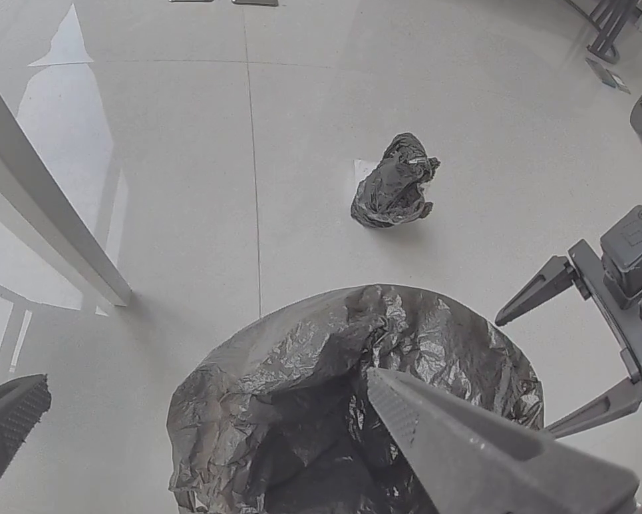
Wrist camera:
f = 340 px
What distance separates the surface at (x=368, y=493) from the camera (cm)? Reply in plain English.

Along the camera's viewing axis, the surface at (x=368, y=493) is 21.5cm out.

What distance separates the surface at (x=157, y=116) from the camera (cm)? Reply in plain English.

Along the camera's viewing axis, the surface at (x=157, y=116) is 52.7cm out.

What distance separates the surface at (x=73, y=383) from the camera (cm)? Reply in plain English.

Along the camera's viewing axis, the surface at (x=73, y=383) is 34.8cm out.

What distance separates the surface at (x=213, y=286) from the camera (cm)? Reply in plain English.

Along the camera's viewing axis, the surface at (x=213, y=286) is 45.4cm out.

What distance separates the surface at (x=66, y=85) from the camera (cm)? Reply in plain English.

Along the camera's viewing axis, the surface at (x=66, y=85) is 49.5cm out.

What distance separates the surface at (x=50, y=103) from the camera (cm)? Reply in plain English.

Along the camera's viewing axis, the surface at (x=50, y=103) is 47.1cm out.

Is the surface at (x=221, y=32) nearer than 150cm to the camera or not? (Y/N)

Y.

